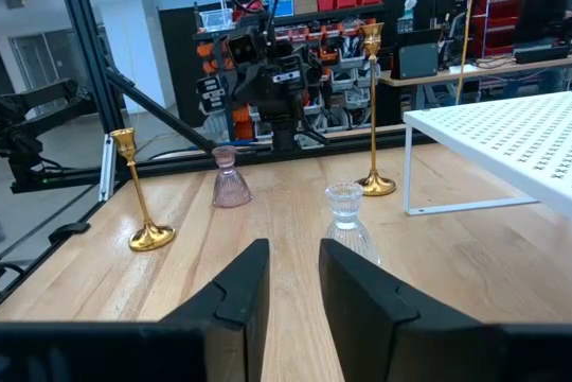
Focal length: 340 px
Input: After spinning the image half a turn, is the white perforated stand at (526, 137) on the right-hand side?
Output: no
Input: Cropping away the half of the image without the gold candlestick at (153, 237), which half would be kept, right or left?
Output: left
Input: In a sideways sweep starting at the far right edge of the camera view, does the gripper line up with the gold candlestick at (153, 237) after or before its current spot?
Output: after
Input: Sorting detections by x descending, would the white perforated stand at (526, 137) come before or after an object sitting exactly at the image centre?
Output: before
